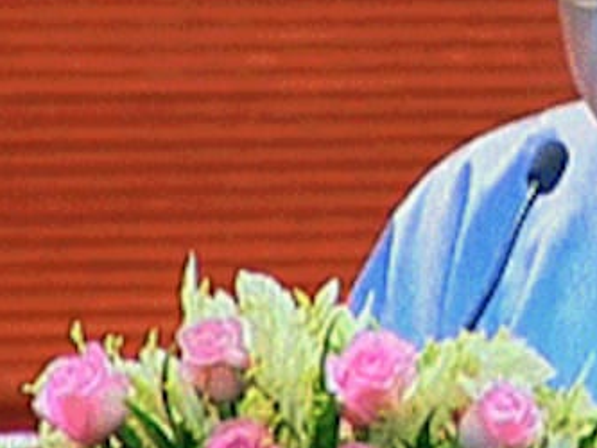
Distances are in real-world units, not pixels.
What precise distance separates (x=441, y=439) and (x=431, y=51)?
8.24 ft

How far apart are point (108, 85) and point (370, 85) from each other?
0.97 ft

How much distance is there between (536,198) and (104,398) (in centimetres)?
185

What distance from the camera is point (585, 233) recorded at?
7396 mm

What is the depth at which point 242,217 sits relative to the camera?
8126 millimetres

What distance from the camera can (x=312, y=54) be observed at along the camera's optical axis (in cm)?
814

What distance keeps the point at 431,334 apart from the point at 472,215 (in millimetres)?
193

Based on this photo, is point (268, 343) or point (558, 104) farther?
point (558, 104)

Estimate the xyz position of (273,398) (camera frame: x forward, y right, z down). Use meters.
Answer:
(5.66, -0.02, 0.14)

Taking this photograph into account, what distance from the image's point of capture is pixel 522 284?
24.2ft

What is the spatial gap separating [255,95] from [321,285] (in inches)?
9.9

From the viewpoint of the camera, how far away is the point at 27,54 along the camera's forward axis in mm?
8160

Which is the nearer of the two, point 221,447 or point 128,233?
point 221,447

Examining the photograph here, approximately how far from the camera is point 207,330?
5.67m

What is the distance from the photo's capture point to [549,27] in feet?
26.1

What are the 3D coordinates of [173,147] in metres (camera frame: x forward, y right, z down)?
(8.14, -0.14, -0.09)

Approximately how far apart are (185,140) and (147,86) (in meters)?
0.07

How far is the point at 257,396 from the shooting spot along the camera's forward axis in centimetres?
566

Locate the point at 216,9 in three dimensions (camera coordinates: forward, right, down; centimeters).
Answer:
(814, -9, -24)

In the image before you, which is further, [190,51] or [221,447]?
[190,51]

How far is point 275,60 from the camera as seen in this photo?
8141mm
